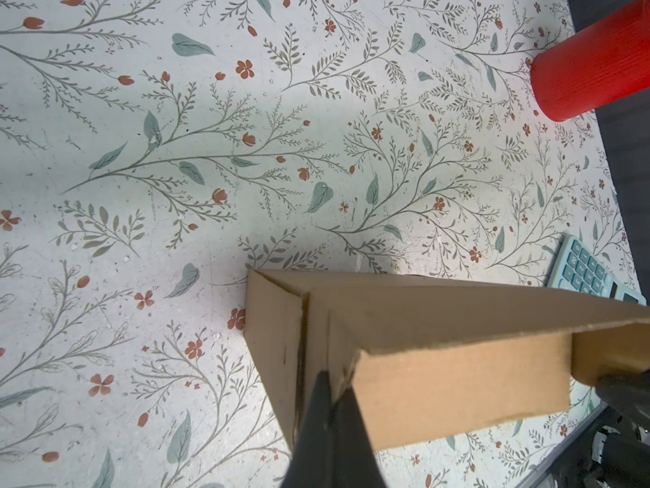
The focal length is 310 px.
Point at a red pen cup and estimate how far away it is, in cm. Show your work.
Location: (629, 52)
Endpoints: (594, 24), (630, 94)
Size in pixels = √((630 − 594)² + (94 − 24)²) = 79 px
True size ≈ 9.8 cm
Depth = focal length × true size / size in pixels = 310 × 9.8 / 79 = 38.5 cm
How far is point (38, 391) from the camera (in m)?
0.192
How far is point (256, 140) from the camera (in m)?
0.272
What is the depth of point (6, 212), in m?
0.196
